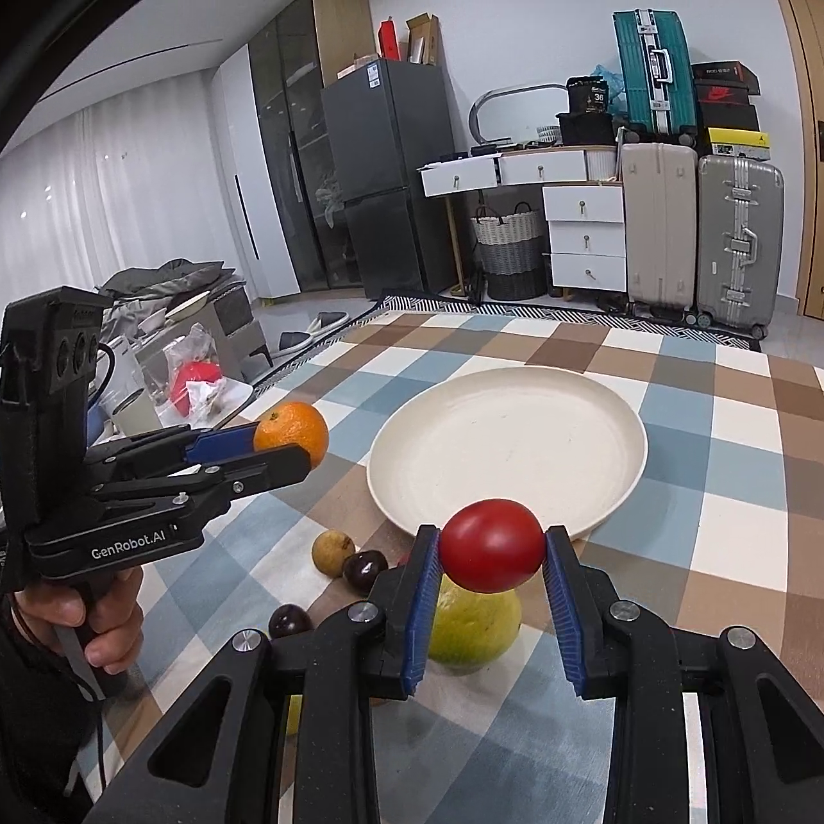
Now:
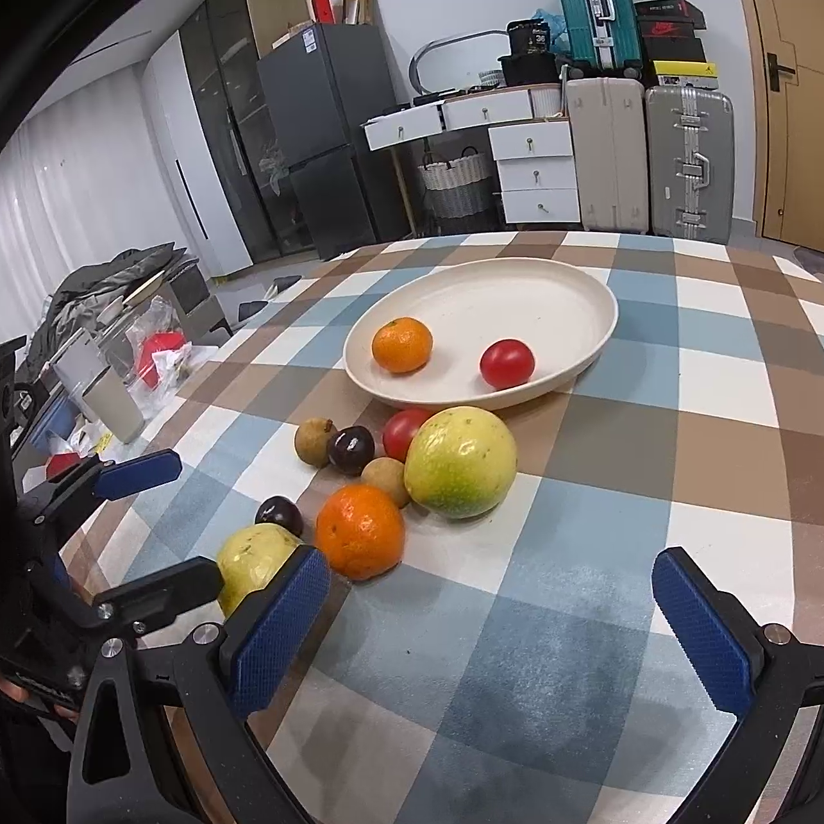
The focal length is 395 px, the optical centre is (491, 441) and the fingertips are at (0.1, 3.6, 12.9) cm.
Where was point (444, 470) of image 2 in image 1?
[447, 637]
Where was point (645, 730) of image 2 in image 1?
out of view
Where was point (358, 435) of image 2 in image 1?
[373, 559]
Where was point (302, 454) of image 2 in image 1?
[318, 565]
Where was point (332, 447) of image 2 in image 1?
[347, 567]
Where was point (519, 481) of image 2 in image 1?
[521, 635]
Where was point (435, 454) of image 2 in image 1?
[440, 620]
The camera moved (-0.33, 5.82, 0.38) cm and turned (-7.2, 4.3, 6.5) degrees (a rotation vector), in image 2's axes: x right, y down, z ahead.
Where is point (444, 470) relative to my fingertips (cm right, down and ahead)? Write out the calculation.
Match in image 1: (447, 637)
Lens distortion: too large to triangulate
Depth ≈ 16.9 cm
Right of the camera = (x − centre x) × depth / focal length = (444 − 491) × 16.9 / 395 = -2.0 cm
Down from the camera = (y − centre y) × depth / focal length = (470 − 441) × 16.9 / 395 = 1.2 cm
From the fingertips = (right, down, depth) − fingertips = (-2.0, 1.2, 16.9) − (0.1, 3.6, 12.9) = (-2.1, -2.4, 4.0) cm
If I closed now, would that point be between the fingertips? no
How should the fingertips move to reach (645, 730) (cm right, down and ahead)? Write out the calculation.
Match in image 1: out of view, so can't triangulate
Depth ≈ 11.6 cm
Right of the camera ≈ 6.1 cm
Down from the camera ≈ 11.4 cm
From the fingertips = (right, down, depth) − fingertips = (6.1, 11.4, 11.6) − (0.1, 3.6, 12.9) = (6.0, 7.8, -1.3) cm
If I closed now, would that point be between the fingertips? no
